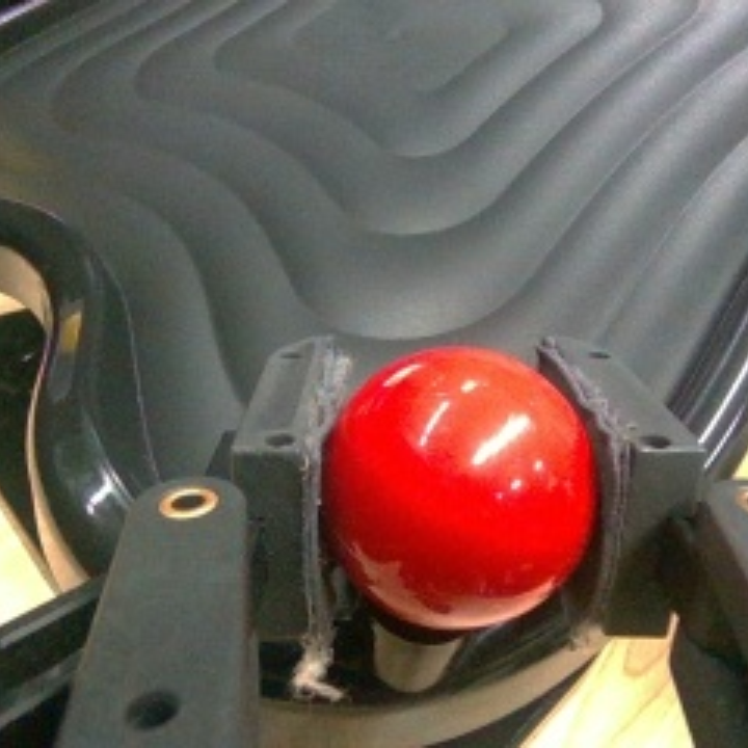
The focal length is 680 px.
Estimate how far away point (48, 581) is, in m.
0.212
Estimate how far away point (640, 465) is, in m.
0.075
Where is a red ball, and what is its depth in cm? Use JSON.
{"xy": [459, 465], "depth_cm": 7.4}
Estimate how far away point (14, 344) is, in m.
0.276
